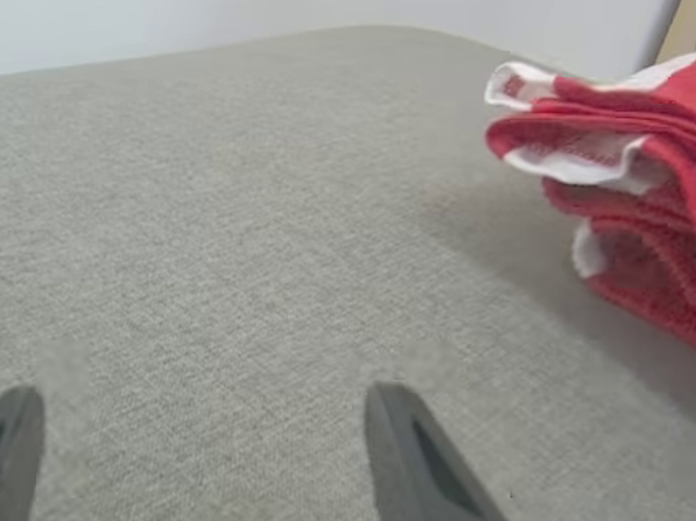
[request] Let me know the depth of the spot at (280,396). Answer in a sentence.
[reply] Relative to the camera, the spot at (280,396) sits at a depth of 18.6 cm.
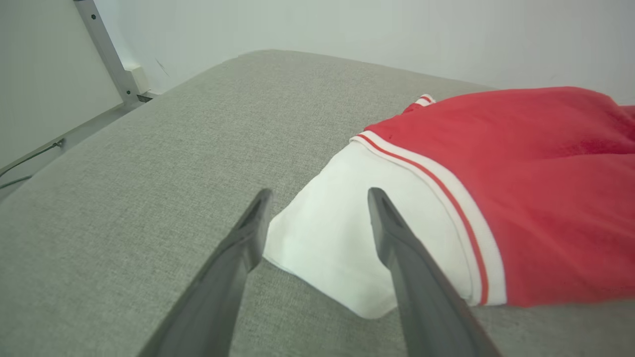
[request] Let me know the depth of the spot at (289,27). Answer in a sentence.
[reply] Relative to the camera, the spot at (289,27) sits at a depth of 55.6 cm.
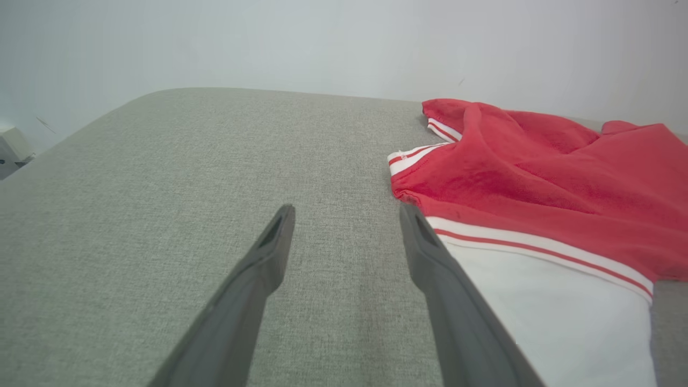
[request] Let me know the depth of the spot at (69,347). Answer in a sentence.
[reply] Relative to the camera, the spot at (69,347) sits at a depth of 13.3 cm.
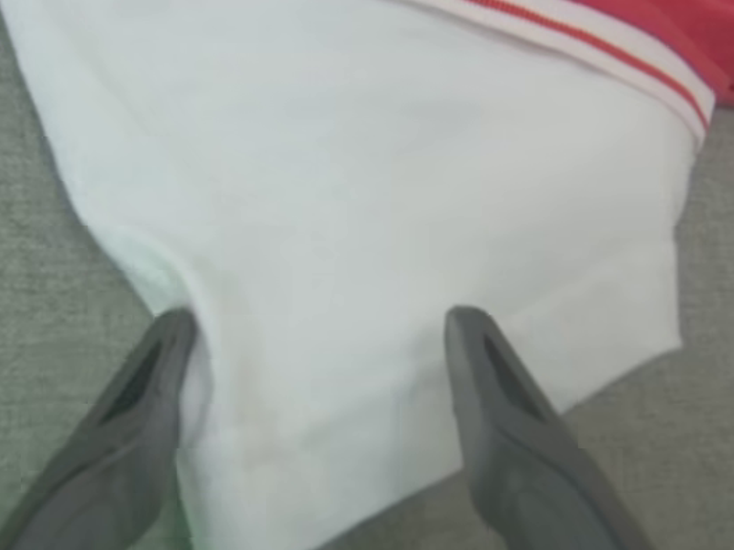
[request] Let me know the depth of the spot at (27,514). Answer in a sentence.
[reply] Relative to the camera, the spot at (27,514) sits at a depth of 6.9 cm.
